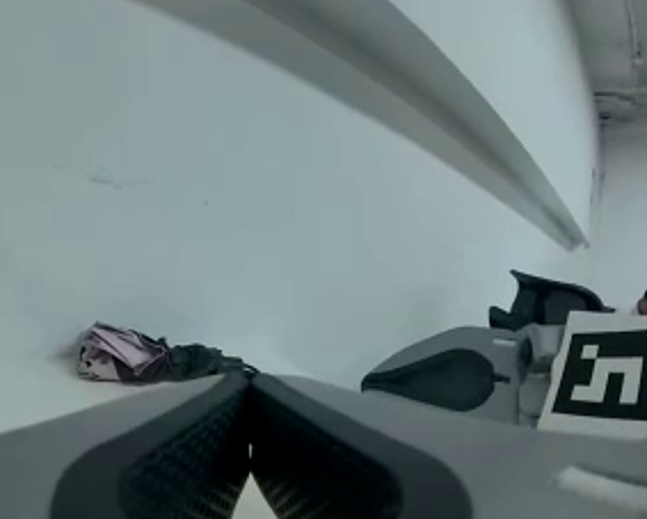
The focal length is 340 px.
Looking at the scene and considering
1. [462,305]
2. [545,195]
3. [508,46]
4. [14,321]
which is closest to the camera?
[14,321]

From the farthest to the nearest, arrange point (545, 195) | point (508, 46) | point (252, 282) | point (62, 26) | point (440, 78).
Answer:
point (545, 195) → point (508, 46) → point (440, 78) → point (252, 282) → point (62, 26)

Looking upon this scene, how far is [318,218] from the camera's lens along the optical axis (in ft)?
2.349

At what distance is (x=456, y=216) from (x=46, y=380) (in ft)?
3.847

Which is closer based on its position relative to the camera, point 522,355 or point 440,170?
point 522,355

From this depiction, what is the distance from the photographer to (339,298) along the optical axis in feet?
2.695

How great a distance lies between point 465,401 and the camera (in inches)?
9.45

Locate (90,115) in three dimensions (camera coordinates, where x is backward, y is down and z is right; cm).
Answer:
(-37.1, -19.3, -31.3)

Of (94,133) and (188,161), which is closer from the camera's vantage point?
(94,133)

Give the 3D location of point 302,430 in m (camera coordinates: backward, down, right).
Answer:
(-0.087, 0.044, -0.004)

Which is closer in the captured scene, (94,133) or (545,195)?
(94,133)

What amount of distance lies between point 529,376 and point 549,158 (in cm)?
164.0

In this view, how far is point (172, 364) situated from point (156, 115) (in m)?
0.373

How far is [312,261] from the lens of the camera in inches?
28.74

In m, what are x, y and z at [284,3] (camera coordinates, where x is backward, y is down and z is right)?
(-0.535, -0.475, -0.053)

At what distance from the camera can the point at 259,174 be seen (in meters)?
0.589

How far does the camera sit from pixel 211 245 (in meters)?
0.558

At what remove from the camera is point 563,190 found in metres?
1.820

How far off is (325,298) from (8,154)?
26.02 inches

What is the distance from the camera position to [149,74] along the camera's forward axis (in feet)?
1.350

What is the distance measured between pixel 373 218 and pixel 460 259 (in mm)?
559

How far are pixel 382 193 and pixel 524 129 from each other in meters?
0.690

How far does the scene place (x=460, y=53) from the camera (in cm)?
71.8
